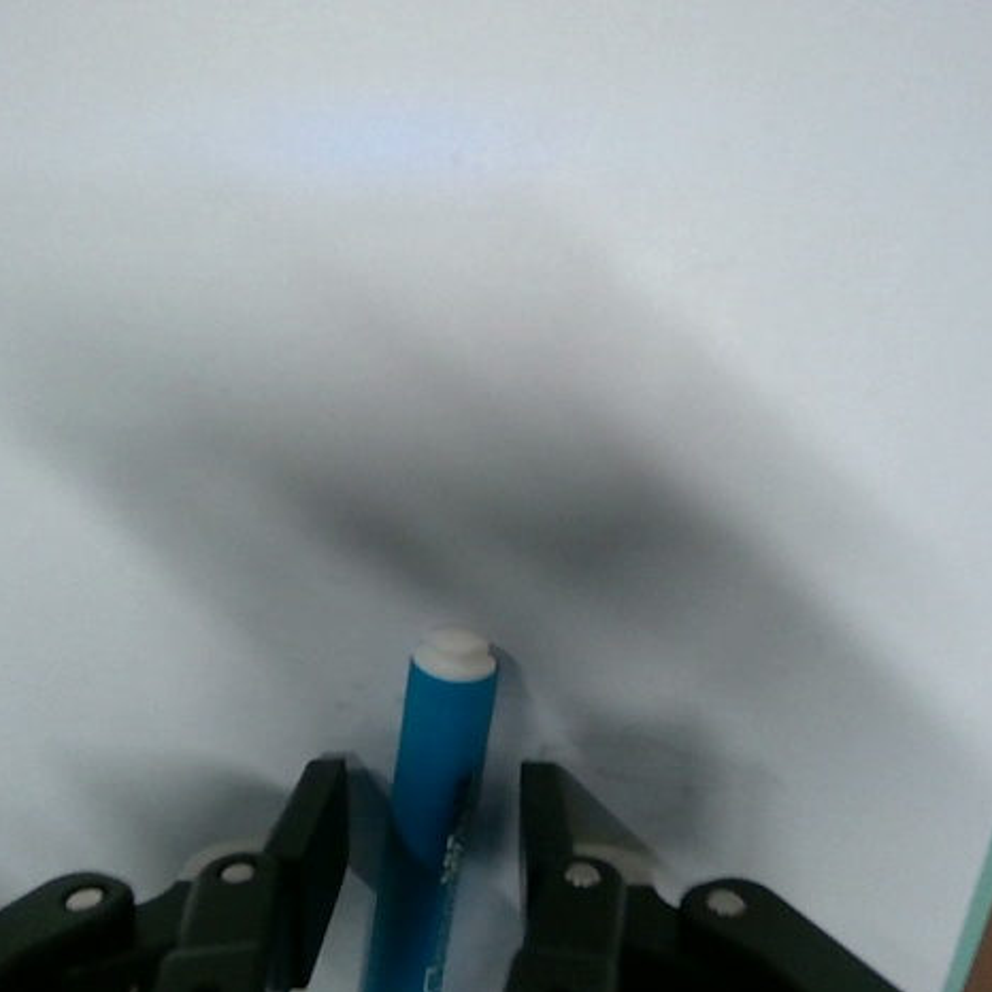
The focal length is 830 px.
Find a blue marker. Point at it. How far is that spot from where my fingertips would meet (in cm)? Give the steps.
Where the fingertips would meet: at (438, 814), depth ≈ 16.4 cm
Blue marker: at (452, 675), depth ≈ 14.5 cm
Forward = object depth - fingertip depth = 14.5 - 16.4 = -1.9 cm
Right of the fingertips ≈ 0.4 cm
Down from the fingertips ≈ -3.1 cm
Distance = √(forward² + right² + down²) = √((-1.9)² + 0.4² + (-3.1)²) = 3.7 cm
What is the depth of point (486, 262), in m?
0.143
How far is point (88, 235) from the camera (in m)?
0.146
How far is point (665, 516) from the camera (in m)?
0.149
